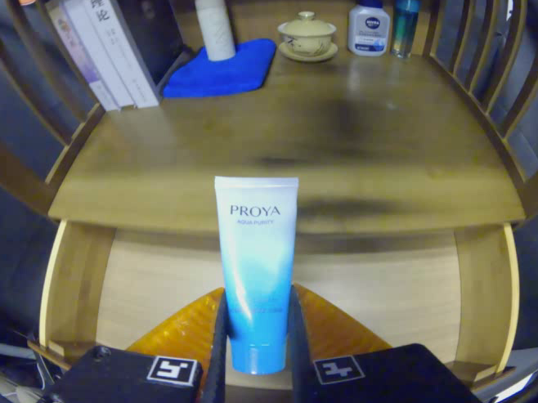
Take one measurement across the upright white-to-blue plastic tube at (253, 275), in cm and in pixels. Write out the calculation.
Real size ≈ 3.3 cm
Endpoints: (223, 275), (292, 276)
Apparent size = √((292 - 223)² + (276 - 275)²) = 69 px
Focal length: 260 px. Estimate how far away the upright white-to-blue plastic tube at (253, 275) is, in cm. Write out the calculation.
Distance = focal length × real size / apparent size = 260 × 3.3 / 69 = 12.4 cm
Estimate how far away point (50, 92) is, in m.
0.22
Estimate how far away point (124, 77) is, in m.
0.28
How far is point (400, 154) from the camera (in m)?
0.23
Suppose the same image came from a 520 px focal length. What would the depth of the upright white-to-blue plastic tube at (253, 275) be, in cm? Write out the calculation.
Distance = focal length × real size / apparent size = 520 × 3.3 / 69 = 24.9 cm
